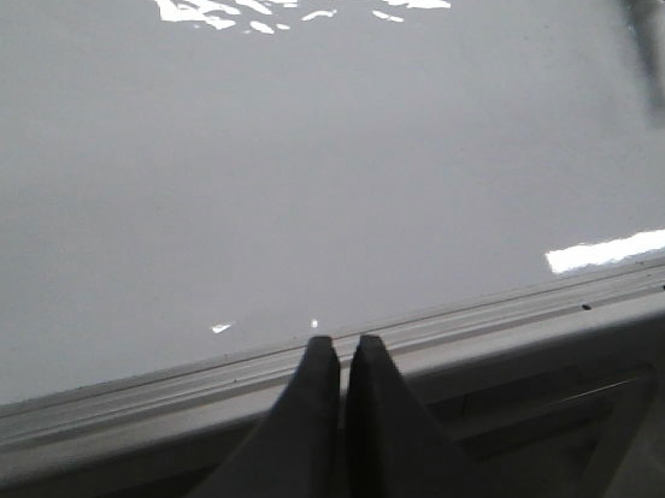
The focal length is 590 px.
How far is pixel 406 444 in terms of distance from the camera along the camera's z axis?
0.255ft

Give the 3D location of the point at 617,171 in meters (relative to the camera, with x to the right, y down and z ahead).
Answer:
(0.162, -0.044, 0.333)

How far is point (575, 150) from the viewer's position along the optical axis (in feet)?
1.07

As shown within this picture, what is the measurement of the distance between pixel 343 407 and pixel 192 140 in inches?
6.02

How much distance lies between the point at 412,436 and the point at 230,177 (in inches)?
8.15

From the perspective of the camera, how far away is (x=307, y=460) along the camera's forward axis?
0.07 meters

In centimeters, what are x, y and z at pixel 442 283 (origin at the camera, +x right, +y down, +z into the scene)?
(5.7, 1.8, 30.8)

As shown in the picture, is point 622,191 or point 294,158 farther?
point 622,191

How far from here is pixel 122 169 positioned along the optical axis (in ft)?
0.84

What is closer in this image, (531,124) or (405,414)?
(405,414)

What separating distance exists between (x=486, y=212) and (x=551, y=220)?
0.04 meters

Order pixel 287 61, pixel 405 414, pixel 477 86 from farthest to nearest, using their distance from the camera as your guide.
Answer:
pixel 477 86 → pixel 287 61 → pixel 405 414

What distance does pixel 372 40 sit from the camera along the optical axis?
0.957ft

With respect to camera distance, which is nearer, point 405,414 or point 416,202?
point 405,414

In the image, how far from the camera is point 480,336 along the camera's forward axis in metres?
0.29

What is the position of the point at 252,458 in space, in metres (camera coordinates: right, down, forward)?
(-0.010, 0.025, 0.074)

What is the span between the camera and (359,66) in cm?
29.0

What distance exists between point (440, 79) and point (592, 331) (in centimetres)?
15.0

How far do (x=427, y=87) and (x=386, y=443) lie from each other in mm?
252

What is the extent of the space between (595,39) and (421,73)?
0.11 m

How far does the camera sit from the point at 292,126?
27.9cm

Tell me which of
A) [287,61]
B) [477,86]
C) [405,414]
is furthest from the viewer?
[477,86]

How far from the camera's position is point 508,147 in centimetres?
31.6
